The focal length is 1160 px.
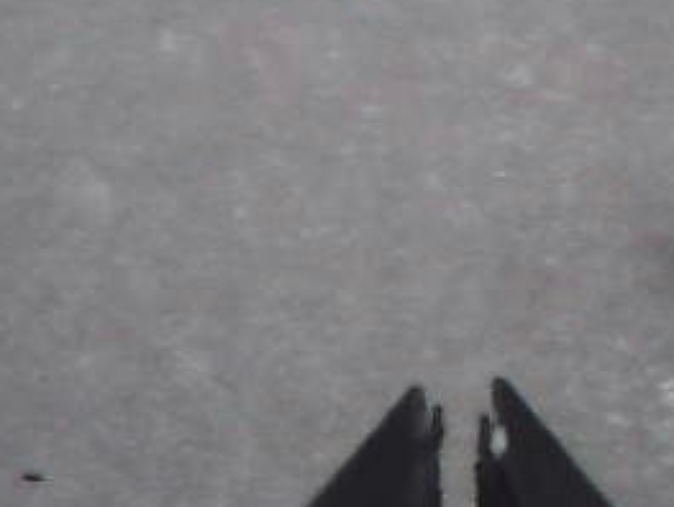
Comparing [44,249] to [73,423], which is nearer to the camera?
[73,423]

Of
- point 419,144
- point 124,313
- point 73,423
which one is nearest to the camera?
point 73,423

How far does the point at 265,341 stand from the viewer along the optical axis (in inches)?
11.79

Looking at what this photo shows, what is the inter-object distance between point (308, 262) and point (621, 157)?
0.121 m

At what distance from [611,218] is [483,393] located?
0.297 feet

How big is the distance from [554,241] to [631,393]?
0.203 feet

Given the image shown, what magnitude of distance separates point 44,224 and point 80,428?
76 mm

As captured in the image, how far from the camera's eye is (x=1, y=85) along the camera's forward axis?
0.383m

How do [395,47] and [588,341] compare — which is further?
[395,47]

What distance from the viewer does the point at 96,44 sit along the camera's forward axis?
0.408m

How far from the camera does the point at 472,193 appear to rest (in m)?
0.357

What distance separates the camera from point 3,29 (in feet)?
1.346

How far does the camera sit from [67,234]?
32.7 cm

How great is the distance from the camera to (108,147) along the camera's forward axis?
0.360 m

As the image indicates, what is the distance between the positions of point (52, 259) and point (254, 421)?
7.8cm

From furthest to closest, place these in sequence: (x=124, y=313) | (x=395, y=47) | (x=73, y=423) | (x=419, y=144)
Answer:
(x=395, y=47), (x=419, y=144), (x=124, y=313), (x=73, y=423)

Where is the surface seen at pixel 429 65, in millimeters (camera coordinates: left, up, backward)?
(-33, 69, -419)

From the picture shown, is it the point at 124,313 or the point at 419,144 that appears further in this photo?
the point at 419,144

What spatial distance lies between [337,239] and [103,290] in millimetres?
66

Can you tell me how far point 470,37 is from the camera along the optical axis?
0.438 metres

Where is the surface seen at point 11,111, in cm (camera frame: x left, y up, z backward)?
(10.0, 4.5, -37.1)

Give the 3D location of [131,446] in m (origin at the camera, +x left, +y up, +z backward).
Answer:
(0.045, -0.042, -0.271)

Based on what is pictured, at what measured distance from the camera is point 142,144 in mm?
363
